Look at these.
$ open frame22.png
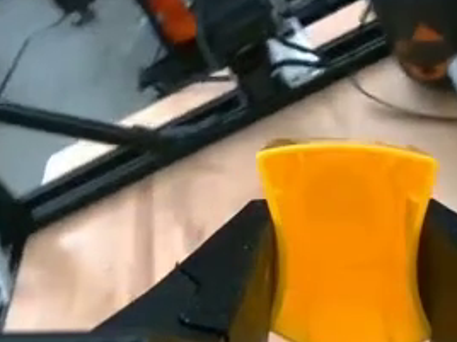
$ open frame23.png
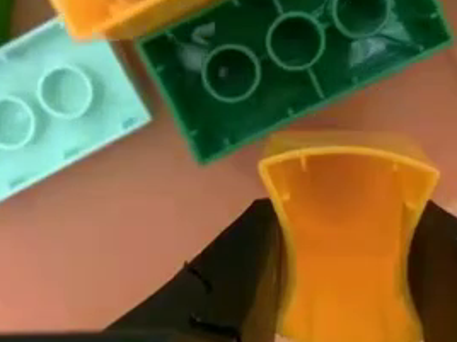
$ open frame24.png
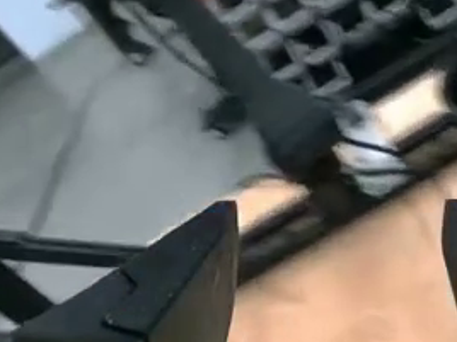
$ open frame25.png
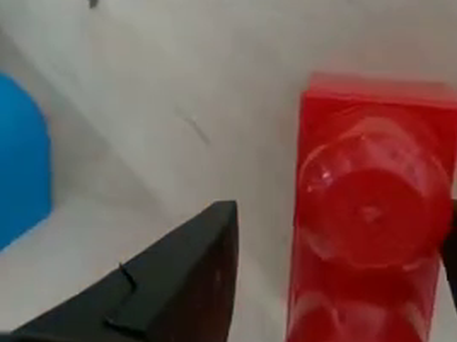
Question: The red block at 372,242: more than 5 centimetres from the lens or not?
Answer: Yes.

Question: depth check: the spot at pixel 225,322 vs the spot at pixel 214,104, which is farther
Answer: spot at pixel 214,104

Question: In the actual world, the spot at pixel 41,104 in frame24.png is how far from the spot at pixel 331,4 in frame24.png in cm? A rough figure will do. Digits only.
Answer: 379

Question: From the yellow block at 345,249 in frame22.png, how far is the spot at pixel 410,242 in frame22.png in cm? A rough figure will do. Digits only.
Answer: 1

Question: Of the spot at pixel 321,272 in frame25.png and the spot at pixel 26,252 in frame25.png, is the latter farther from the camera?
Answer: Yes.

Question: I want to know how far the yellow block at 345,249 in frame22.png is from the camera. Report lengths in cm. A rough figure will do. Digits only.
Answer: 9

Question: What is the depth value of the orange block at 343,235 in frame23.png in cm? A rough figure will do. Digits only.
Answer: 10

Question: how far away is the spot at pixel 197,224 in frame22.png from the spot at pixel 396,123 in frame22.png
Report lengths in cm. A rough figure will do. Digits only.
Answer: 24

